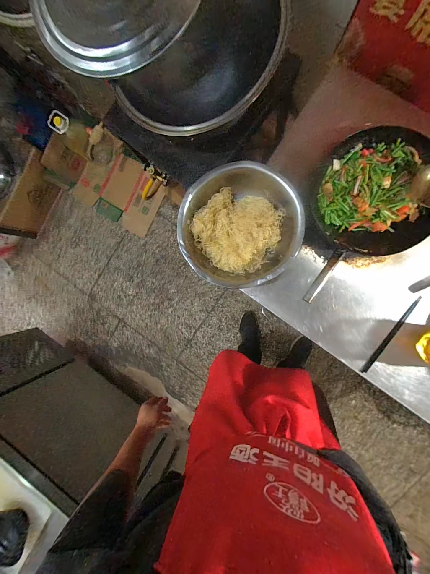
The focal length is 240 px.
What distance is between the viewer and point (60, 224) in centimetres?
168.7

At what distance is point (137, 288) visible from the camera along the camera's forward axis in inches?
62.96

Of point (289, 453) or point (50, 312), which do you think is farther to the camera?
point (50, 312)

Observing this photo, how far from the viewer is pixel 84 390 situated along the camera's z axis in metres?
1.376

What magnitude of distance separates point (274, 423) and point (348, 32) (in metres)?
1.095

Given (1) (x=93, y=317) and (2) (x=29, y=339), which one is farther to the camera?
(1) (x=93, y=317)

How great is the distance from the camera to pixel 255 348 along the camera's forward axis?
4.851ft

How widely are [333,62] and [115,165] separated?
1.400m

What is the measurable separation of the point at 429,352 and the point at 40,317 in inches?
84.53

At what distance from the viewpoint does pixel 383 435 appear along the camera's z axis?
4.630 ft

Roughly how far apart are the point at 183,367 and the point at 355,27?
5.439ft

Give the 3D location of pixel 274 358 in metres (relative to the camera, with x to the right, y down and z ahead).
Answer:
(0.369, 0.447, 1.463)

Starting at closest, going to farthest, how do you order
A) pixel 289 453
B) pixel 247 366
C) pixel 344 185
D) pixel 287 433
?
pixel 289 453 < pixel 287 433 < pixel 344 185 < pixel 247 366

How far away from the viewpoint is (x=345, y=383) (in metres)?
1.435

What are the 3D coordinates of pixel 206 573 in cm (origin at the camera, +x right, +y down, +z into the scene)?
(-0.7, 23.7, 19.5)

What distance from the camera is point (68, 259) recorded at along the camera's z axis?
65.51 inches

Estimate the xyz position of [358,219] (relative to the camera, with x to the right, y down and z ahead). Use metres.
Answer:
(0.390, -0.184, 0.642)

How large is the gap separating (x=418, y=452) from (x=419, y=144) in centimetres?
171.2

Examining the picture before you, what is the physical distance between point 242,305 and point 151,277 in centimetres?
63.2

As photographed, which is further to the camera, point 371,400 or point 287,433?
point 371,400

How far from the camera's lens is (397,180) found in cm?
57.8

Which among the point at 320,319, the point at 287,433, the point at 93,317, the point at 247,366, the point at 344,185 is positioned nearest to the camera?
the point at 287,433

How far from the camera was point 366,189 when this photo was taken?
598 mm
